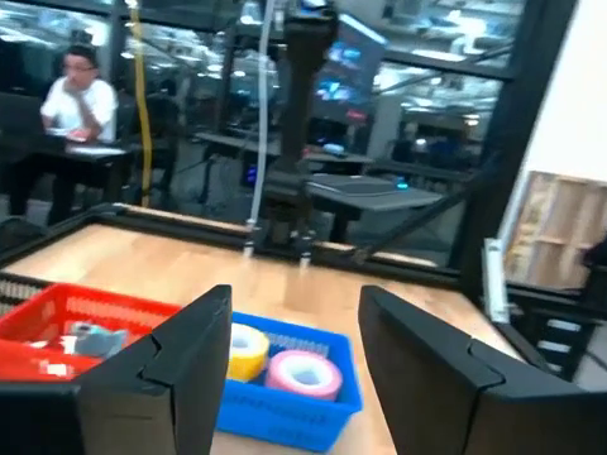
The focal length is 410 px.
In the camera picture, the vertical way to aim at the blue plastic basket seen at (x=285, y=407) is down.
The lateral and vertical move bringing the gripper in line with the pink tape roll seen at (x=304, y=374) is 3.0 cm to the right and 17.8 cm down.
For the TCP to aim directly at the red plastic basket seen at (x=39, y=360), the required in-plane correction is 17.9 cm to the left and 14.6 cm down.
For the TCP to aim directly at the yellow tape roll seen at (x=247, y=351), the required in-plane correction is 1.9 cm to the left and 16.9 cm down.
From where the picture was taken, the pink tape roll seen at (x=304, y=374) is about 34.8 cm away.
